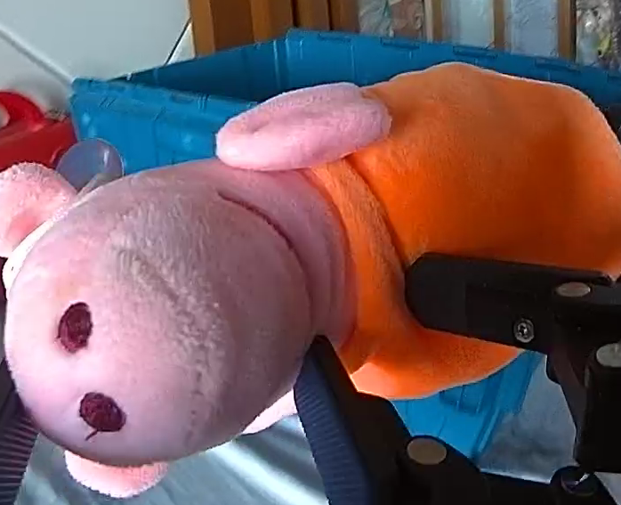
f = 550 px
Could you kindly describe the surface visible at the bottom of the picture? A shiny, greyish surface
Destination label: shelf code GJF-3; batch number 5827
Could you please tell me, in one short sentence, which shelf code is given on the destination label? The shelf code is GJF-3.
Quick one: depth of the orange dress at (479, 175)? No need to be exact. 139mm
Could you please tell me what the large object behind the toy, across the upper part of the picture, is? A blue plastic crate
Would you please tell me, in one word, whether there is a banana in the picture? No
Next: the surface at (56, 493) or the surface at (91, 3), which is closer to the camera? the surface at (56, 493)
